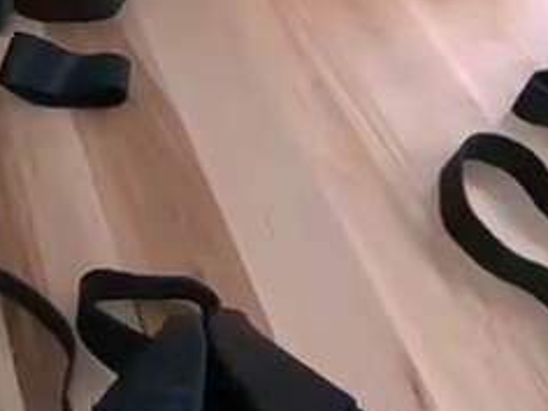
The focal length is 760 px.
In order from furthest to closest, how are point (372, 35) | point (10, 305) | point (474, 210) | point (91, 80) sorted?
point (372, 35)
point (474, 210)
point (91, 80)
point (10, 305)

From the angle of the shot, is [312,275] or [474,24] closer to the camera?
[312,275]

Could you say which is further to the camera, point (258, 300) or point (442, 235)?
point (442, 235)

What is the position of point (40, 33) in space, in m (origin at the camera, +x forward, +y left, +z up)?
(0.319, 0.102, 0.075)

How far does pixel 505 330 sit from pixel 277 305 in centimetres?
8.3

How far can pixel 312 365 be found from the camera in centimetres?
26.0

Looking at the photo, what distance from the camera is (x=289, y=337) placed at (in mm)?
264

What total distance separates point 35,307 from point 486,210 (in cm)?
18.2

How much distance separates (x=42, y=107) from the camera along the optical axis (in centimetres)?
29.6

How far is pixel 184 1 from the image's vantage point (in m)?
0.353

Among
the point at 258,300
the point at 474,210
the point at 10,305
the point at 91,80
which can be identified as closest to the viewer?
the point at 10,305

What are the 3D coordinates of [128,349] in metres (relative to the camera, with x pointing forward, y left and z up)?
(0.235, 0.046, -0.046)

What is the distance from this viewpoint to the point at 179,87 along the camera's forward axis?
0.320 metres

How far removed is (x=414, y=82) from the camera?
356mm

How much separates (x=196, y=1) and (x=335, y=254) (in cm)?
14.4

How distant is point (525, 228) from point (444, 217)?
1.33 inches

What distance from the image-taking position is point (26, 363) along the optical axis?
23.2cm

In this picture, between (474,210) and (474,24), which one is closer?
(474,210)

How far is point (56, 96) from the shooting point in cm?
29.2

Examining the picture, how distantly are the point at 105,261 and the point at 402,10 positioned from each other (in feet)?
0.678

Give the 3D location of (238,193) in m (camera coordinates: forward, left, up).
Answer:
(0.295, 0.015, 0.004)

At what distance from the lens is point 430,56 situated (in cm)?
36.9

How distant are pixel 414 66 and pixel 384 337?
143 millimetres
